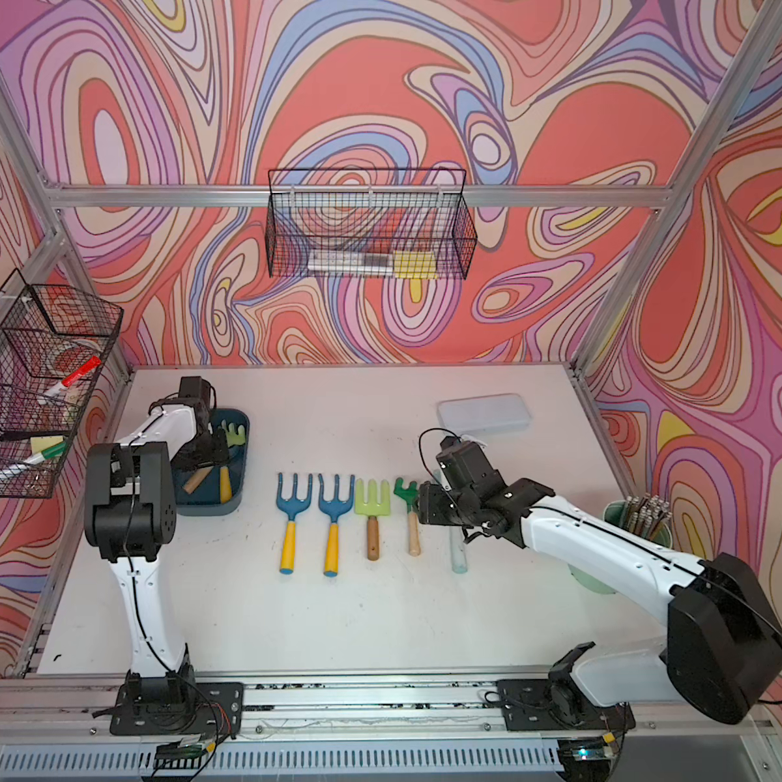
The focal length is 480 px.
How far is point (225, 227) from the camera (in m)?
0.988
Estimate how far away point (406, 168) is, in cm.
90.6
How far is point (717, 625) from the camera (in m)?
0.421
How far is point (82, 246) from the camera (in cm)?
100.4
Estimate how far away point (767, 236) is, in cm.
72.7
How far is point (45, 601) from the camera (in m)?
0.908
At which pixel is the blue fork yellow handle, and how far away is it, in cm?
(334, 507), 97.4 cm
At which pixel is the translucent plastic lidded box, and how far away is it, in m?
(479, 413), 1.106 m
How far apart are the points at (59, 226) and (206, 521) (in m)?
0.652
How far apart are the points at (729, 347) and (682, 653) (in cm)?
59.5
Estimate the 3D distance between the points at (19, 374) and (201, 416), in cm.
31.6
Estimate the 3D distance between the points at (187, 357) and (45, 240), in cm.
40.9
